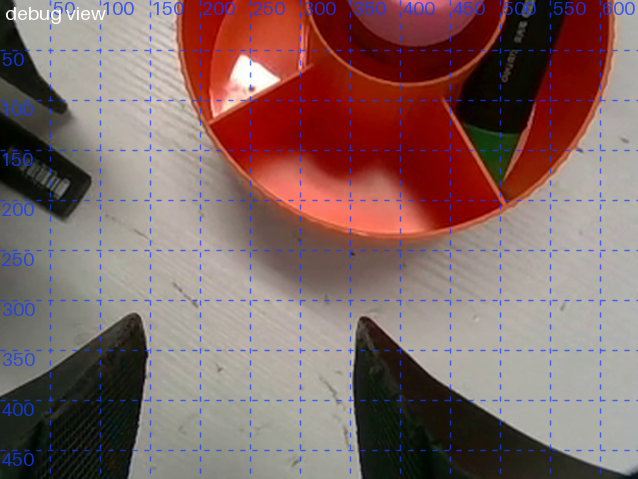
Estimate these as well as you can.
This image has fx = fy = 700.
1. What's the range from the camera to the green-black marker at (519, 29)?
245 mm.
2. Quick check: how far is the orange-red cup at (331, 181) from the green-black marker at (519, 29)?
99 mm.
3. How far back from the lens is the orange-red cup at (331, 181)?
304 mm.
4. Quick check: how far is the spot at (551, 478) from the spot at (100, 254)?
284 mm.
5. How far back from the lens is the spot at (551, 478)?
69 mm.
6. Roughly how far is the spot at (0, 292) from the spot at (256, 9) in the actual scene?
176 mm.
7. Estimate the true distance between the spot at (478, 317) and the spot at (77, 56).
226 mm.
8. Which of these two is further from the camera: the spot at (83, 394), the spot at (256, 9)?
The spot at (256, 9).
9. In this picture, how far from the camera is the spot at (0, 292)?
320 mm.
